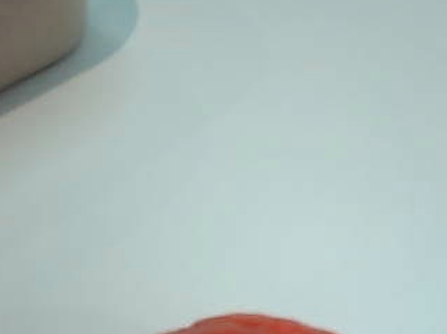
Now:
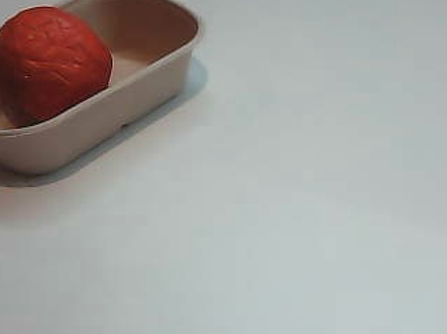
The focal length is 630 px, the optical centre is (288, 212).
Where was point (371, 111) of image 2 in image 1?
out of view
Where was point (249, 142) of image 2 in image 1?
[197, 170]
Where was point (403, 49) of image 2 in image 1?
out of view
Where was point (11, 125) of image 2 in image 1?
out of view
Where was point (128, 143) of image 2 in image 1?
out of view
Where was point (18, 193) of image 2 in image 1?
out of view
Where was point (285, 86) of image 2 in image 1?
[295, 43]
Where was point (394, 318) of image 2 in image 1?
out of view
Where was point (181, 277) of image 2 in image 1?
out of view
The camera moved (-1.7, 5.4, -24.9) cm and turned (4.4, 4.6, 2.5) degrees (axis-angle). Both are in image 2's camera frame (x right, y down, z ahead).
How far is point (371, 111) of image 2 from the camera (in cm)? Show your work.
In image 1: out of view, so can't triangulate
Depth by eye ≈ 47.3 cm
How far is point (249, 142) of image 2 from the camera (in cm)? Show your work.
In image 1: (197, 170)
Lens distortion: small
Corrected for the turn = (197, 170) rotated by (-4.4, -4.6, -2.5) degrees = (144, 223)
Shift in x = 144 − 249 = -105 px
Pixels from centre = 144 − 288 = -144 px
Depth = (focal length × move right − pixels from centre × move ahead) / shift = (630 × (-1.7) − (-144) × (-24.9)) / (-105) = (-1071 − 3585.6) / (-105) = -4656.6 / (-105) = 44.3 cm
